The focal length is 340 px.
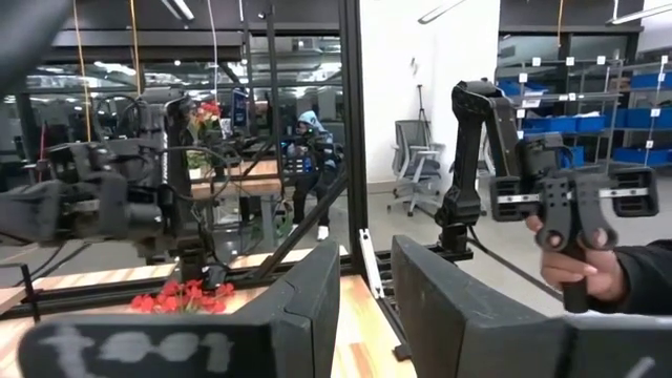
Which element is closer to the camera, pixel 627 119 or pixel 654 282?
pixel 654 282

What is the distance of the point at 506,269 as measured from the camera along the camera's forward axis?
8.635ft

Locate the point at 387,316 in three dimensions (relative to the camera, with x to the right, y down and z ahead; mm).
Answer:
(89, 222, 605)

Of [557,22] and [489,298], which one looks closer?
[489,298]

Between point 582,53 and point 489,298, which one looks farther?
point 582,53

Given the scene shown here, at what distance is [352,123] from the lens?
2.284 feet

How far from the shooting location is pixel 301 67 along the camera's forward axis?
447.6cm

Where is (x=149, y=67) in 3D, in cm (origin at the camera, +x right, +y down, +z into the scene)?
(-209.1, -138.1, 373.7)

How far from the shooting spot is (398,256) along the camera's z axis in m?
0.097

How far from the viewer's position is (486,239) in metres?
3.204

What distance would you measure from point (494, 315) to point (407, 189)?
4.080 metres

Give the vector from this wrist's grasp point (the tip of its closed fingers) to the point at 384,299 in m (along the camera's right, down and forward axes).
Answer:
(0.080, 0.190, 0.550)

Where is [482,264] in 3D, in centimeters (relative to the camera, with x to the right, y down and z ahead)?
(116.8, 58.1, 274.1)

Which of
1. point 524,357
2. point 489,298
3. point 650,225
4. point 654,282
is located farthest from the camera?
point 650,225

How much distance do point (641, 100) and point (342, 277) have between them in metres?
6.111

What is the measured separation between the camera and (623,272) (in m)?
0.401

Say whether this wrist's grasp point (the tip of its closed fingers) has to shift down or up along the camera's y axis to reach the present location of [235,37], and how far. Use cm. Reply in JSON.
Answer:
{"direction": "up", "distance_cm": 174.0}

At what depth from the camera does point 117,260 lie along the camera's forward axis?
2901 mm

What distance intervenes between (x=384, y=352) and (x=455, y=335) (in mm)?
503

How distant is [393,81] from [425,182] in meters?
1.508

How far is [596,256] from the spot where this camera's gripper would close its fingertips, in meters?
0.403

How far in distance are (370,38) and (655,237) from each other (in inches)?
145.39

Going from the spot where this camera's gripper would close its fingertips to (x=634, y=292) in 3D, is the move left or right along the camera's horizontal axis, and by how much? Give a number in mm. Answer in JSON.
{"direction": "right", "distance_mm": 338}

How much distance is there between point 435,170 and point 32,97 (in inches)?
181.24

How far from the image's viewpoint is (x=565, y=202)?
15.39 inches

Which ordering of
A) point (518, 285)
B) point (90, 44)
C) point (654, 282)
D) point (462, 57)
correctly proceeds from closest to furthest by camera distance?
point (654, 282) → point (518, 285) → point (90, 44) → point (462, 57)

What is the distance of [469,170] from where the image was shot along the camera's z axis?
28.60 inches
